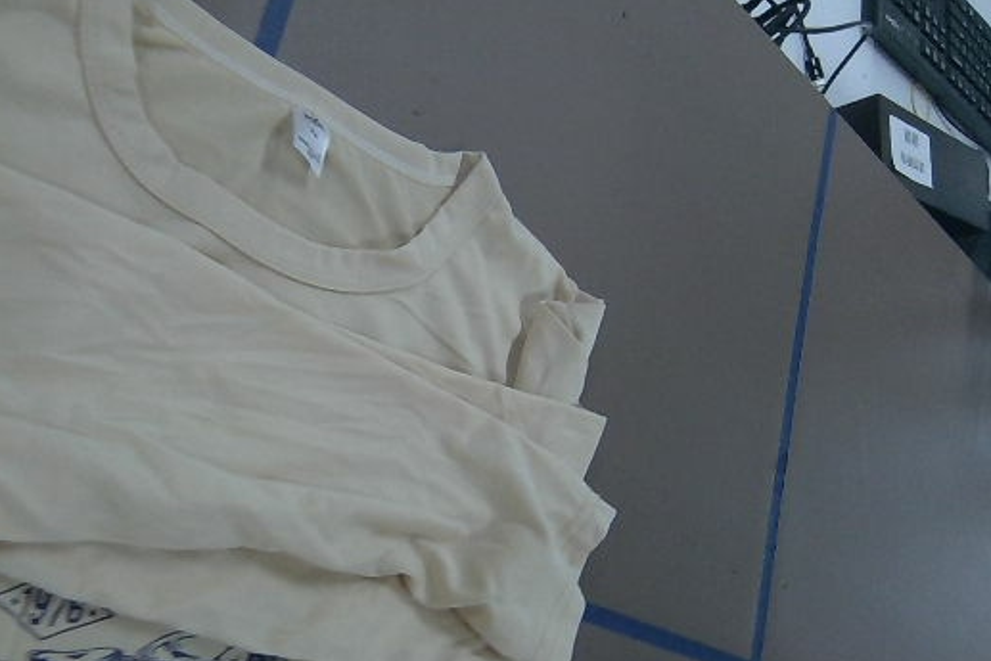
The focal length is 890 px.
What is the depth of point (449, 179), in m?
0.407
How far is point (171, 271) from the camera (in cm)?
31.7
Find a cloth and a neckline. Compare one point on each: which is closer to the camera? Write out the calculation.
Cloth: at (117, 364), depth: about 30.5 cm
Neckline: at (382, 265), depth: about 37.7 cm
Comparison: 30.5 < 37.7
Answer: cloth
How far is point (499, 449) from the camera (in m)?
0.393
